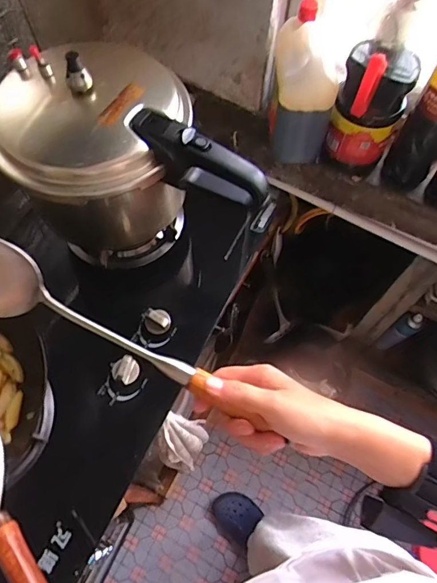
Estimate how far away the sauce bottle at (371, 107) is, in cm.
68.0
